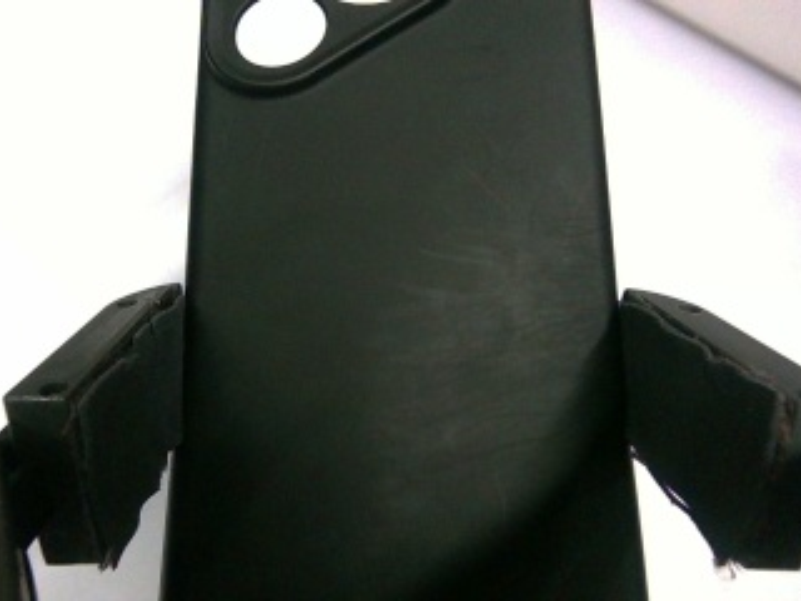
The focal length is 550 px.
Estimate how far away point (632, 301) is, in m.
0.085
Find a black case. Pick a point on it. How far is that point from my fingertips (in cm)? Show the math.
Where the fingertips would meet: pixel (394, 337), depth: about 11.4 cm
Black case: pixel (404, 467), depth: about 8.4 cm
Forward = object depth - fingertip depth = 8.4 - 11.4 = -3.0 cm
Right of the fingertips: about -0.1 cm
Down from the fingertips: about 1.8 cm
Total distance = sqrt(forward^2 + right^2 + down^2) = sqrt((-3.0)^2 + (-0.1)^2 + 1.8^2) = 3.5 cm
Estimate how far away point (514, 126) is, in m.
0.093
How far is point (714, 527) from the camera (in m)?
0.067
